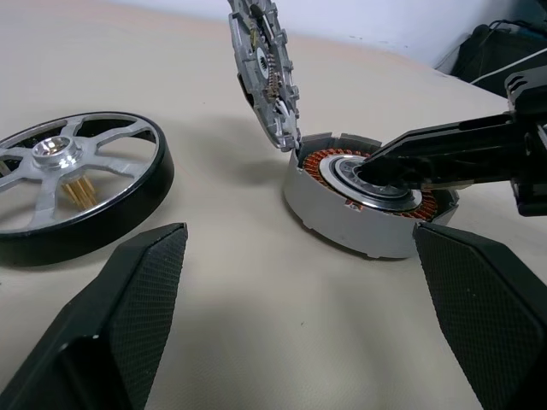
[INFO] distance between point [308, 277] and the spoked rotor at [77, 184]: 10.8 cm
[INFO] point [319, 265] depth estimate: 16.2 cm
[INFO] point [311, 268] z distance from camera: 15.9 cm
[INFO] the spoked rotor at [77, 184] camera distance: 14.1 cm
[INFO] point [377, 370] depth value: 12.1 cm
